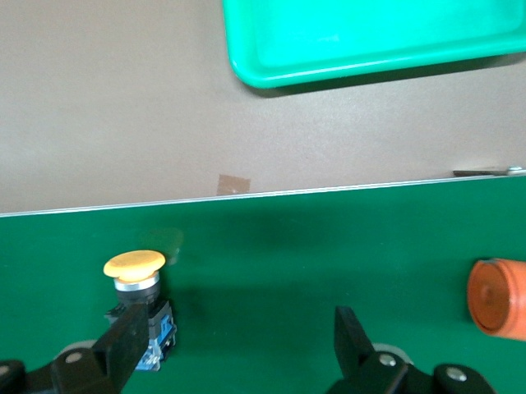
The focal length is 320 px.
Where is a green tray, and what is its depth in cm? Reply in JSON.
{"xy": [282, 41], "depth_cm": 27.1}
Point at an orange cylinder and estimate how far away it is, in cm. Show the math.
Position in the image: (497, 279)
Edges: (496, 258), (496, 335)
Size in the image = 335 − 258 = 77 px
Real size ≈ 4.4 cm
Depth = focal length × real size ÷ size in the image = 320 × 4.4 ÷ 77 = 18.3 cm
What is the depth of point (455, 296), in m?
0.21
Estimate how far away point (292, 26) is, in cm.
26.9
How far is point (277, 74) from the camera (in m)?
0.25
